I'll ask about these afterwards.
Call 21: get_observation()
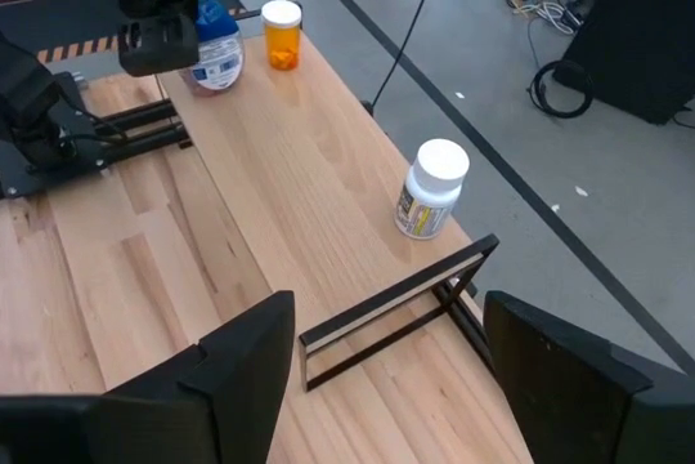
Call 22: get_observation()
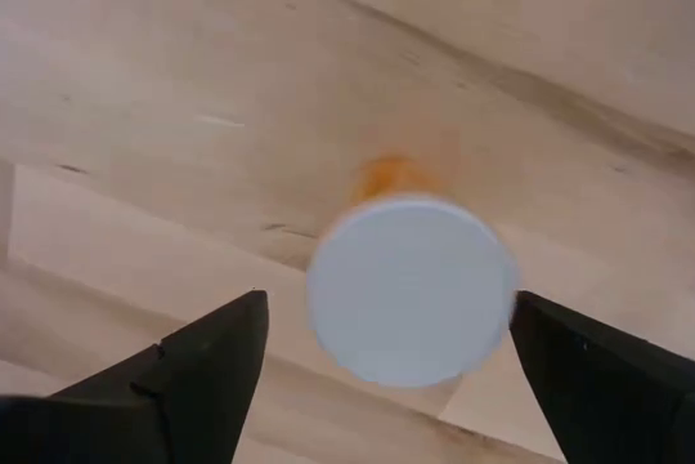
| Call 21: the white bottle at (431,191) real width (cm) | 5 |
